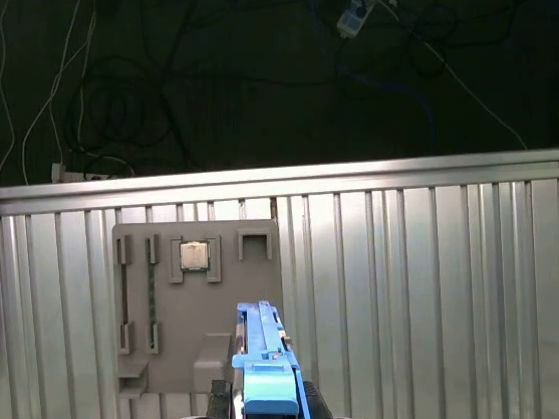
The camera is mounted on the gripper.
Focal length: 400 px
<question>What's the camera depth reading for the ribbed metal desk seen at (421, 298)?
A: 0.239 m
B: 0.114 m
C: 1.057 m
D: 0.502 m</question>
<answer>D: 0.502 m</answer>
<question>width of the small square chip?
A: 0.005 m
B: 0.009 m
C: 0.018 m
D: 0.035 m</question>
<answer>D: 0.035 m</answer>
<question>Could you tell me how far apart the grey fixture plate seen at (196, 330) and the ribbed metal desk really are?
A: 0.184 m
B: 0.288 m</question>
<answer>B: 0.288 m</answer>
